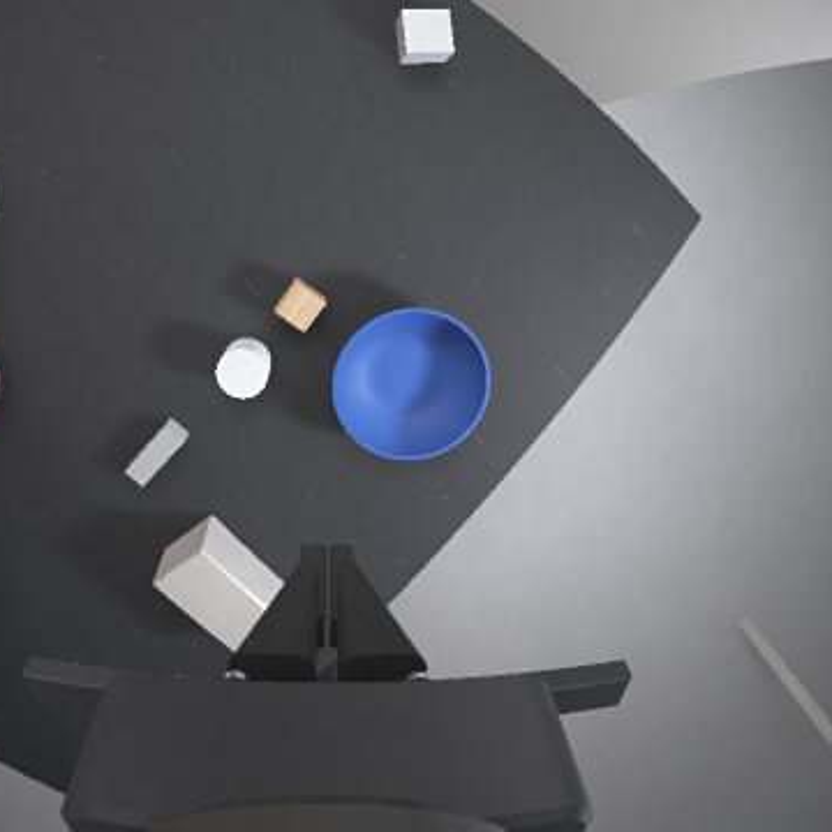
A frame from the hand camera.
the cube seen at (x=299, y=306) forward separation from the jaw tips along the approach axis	10.8 inches
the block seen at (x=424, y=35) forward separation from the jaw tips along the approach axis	10.8 inches
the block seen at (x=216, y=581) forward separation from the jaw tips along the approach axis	9.5 inches
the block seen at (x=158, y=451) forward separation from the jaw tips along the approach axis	11.0 inches
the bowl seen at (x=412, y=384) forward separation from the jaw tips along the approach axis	11.8 inches
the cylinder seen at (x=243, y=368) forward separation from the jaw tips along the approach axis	10.5 inches
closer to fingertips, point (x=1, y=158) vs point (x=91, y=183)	point (x=91, y=183)
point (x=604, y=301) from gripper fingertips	15.2 inches
